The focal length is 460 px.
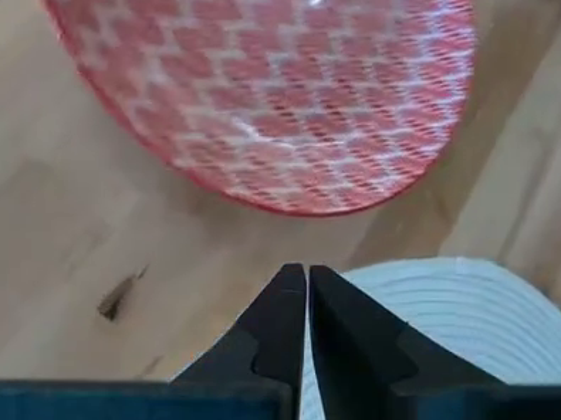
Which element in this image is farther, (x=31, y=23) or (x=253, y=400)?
(x=31, y=23)

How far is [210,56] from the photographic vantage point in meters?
0.191

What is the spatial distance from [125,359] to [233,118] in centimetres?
10.4

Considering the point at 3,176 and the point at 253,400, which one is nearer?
the point at 253,400

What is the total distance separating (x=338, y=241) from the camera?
0.710ft

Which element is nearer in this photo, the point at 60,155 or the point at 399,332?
the point at 399,332

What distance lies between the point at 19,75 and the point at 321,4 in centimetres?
13.9

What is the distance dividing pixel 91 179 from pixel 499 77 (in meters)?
0.249

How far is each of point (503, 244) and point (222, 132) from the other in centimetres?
18.3

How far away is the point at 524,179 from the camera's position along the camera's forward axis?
0.290 meters

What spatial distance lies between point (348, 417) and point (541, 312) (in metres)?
0.251

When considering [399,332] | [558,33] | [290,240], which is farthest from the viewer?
[558,33]

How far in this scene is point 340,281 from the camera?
0.094m

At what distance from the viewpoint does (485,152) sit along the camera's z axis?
10.78 inches

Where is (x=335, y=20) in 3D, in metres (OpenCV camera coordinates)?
(0.027, -0.092, 0.223)

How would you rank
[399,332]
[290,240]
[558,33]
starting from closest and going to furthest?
[399,332], [290,240], [558,33]

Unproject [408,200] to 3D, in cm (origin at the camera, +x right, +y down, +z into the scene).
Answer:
(6.6, -0.5, 24.0)

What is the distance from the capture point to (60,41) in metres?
0.164

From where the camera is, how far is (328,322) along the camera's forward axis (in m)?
0.083

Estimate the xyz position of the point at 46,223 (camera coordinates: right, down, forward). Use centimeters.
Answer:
(-8.2, 0.5, 15.7)

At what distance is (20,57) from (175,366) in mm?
126

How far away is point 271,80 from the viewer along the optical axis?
0.205 m

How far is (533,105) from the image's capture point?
11.89 inches
